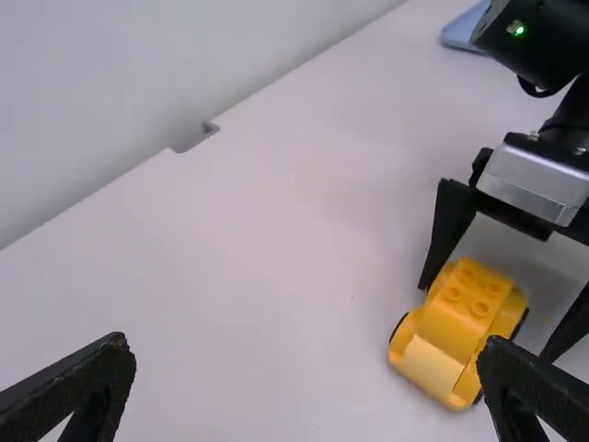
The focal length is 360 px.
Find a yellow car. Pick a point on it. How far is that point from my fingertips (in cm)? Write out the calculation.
Where the fingertips would meet: at (304, 354), depth ≈ 9.5 cm
Yellow car: at (456, 328), depth ≈ 20.6 cm
Ahead = object depth - fingertip depth = 20.6 - 9.5 = 11.1 cm
Right of the fingertips ≈ 8.8 cm
Down from the fingertips ≈ 2.5 cm
Total distance = sqrt(ahead^2 + right^2 + down^2) = sqrt(11.1^2 + 8.8^2 + 2.5^2) = 14.4 cm
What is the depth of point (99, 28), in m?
0.38
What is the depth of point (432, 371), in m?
0.21
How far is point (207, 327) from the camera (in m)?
0.28
